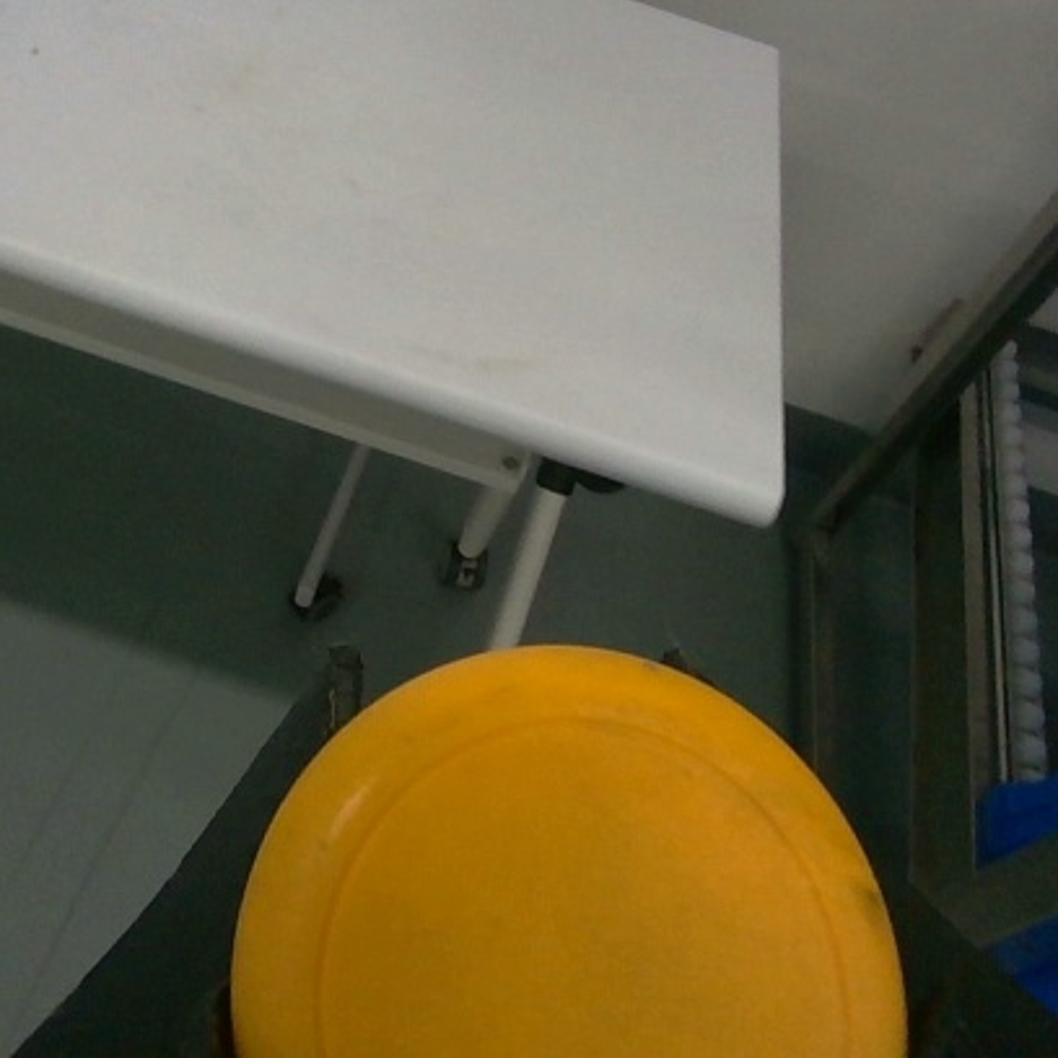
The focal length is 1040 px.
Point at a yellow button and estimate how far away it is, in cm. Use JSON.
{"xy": [571, 854], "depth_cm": 6.4}
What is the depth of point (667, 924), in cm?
6.2
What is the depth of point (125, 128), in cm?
56.4
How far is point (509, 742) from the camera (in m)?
0.067
